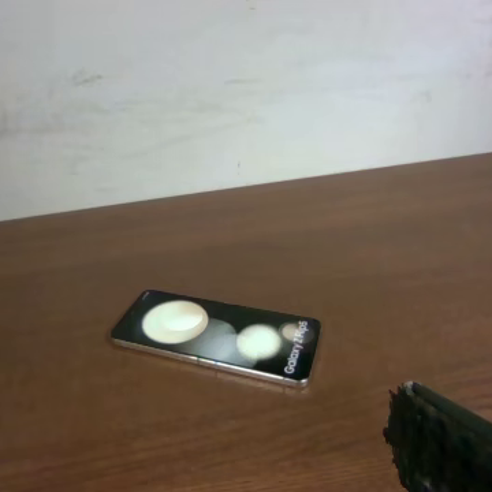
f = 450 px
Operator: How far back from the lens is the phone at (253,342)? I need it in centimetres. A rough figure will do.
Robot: 35 cm
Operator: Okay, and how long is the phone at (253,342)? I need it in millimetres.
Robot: 166 mm
